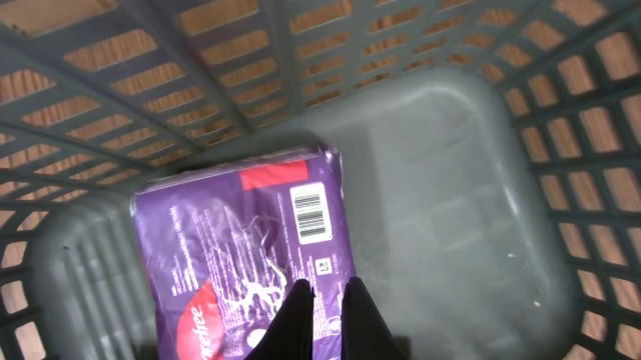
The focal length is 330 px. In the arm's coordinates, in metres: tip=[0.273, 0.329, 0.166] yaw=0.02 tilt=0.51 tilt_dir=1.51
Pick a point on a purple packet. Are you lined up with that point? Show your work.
Purple packet: at (241, 225)
Going straight down, the gripper lands at: (313, 248)
Offset right in the image ≈ -0.040 m
Offset up in the image ≈ 0.013 m
Image right, in the arm's axes = (cos(yaw), sin(yaw)) = (cos(0.02), sin(0.02)) = (1.000, 0.020)
Image up, in the arm's axes = (-sin(yaw), cos(yaw)) = (-0.020, 1.000)
Move = offset right × image right + offset up × image up = -0.040 × (1.000, 0.020) + 0.013 × (-0.020, 1.000) = (-0.040, 0.012) m
Goal = tip + move = (0.273, 0.329) + (-0.040, 0.012) = (0.233, 0.341) m
Length of the move = √((-0.040)² + 0.012²) = 0.042 m
Lined up (within 0.02 m)? 0.042 ≥ 0.02, so no
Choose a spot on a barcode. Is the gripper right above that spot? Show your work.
Barcode: at (307, 194)
Going straight down, the gripper lands at: (313, 248)
Offset right in the image ≈ -0.003 m
Offset up in the image ≈ 0.030 m
Image right, in the arm's axes = (cos(yaw), sin(yaw)) = (cos(0.02), sin(0.02)) = (1.000, 0.020)
Image up, in the arm's axes = (-sin(yaw), cos(yaw)) = (-0.020, 1.000)
Move = offset right × image right + offset up × image up = -0.003 × (1.000, 0.020) + 0.030 × (-0.020, 1.000) = (-0.004, 0.030) m
Goal = tip + move = (0.273, 0.329) + (-0.004, 0.030) = (0.269, 0.359) m
Length of the move = √((-0.004)² + 0.030²) = 0.030 m
Lined up (within 0.02 m)? 0.030 ≥ 0.02, so no
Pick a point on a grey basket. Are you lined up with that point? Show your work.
Grey basket: at (499, 299)
Going straight down, the gripper lands at: (313, 248)
Offset right in the image ≈ 0.143 m
Offset up in the image ≈ -0.048 m
Image right, in the arm's axes = (cos(yaw), sin(yaw)) = (cos(0.02), sin(0.02)) = (1.000, 0.020)
Image up, in the arm's axes = (-sin(yaw), cos(yaw)) = (-0.020, 1.000)
Move = offset right × image right + offset up × image up = 0.143 × (1.000, 0.020) + (-0.048) × (-0.020, 1.000) = (0.144, -0.045) m
Goal = tip + move = (0.273, 0.329) + (0.144, -0.045) = (0.417, 0.284) m
Length of the move = √(0.144² + (-0.045)²) = 0.151 m
Lined up (within 0.02 m)? 0.151 ≥ 0.02, so no
